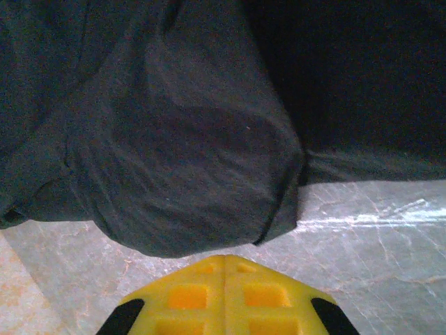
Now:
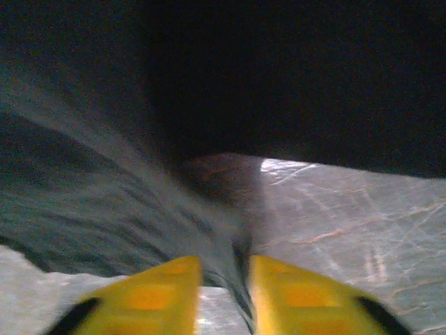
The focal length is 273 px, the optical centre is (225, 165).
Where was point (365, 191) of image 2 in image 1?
out of view
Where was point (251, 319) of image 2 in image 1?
out of view
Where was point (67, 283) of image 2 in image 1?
hidden
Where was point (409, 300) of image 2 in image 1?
out of view
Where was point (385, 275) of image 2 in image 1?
out of view
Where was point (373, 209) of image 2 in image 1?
out of view
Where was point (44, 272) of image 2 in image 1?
hidden
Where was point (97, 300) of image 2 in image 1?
on the gripper
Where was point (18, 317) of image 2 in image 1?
hidden
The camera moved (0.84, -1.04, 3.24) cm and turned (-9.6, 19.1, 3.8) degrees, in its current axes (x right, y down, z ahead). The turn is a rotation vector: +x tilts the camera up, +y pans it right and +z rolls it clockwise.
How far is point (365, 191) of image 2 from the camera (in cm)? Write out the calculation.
Same point in image 1: out of view, so can't triangulate
Depth: about 11.4 cm
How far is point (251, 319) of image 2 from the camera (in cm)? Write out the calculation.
Same point in image 1: out of view, so can't triangulate
Depth: about 19.0 cm
